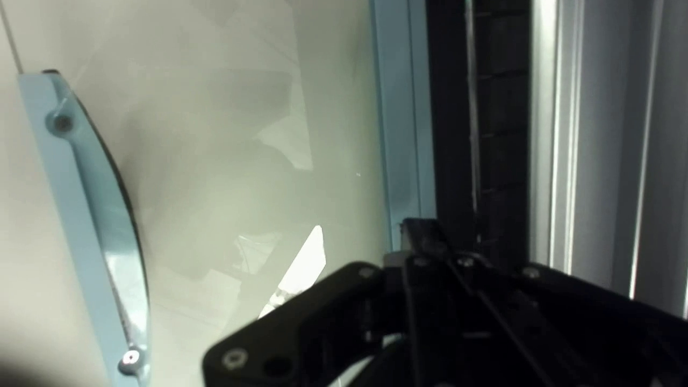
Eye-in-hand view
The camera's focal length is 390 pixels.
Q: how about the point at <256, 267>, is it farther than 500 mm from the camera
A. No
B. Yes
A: A
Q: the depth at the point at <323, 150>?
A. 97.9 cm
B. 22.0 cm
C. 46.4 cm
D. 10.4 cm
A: B
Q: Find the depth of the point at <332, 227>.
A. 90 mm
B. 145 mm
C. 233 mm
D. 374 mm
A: C
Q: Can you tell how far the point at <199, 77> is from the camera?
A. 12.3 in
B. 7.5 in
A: B
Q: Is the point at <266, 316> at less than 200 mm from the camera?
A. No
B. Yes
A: B
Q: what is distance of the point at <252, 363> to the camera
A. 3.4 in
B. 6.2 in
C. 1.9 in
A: A
